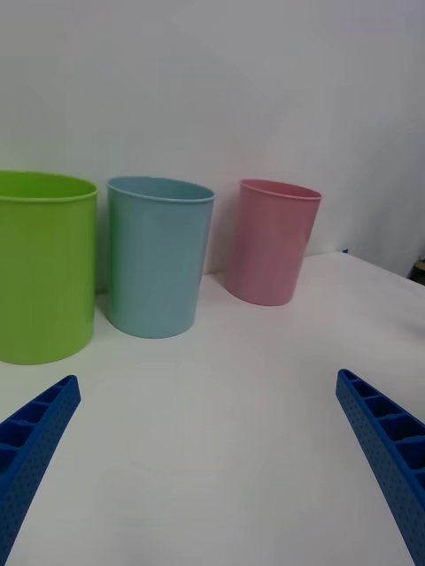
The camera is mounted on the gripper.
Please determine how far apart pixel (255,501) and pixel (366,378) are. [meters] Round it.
0.27 m
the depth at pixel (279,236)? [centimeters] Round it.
Depth: 61 cm.
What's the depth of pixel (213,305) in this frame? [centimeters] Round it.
Maybe 65 cm.
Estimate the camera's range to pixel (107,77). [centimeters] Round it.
Roughly 48 cm.
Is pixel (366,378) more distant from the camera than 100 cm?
no
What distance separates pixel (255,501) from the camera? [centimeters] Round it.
It's about 31 cm away.
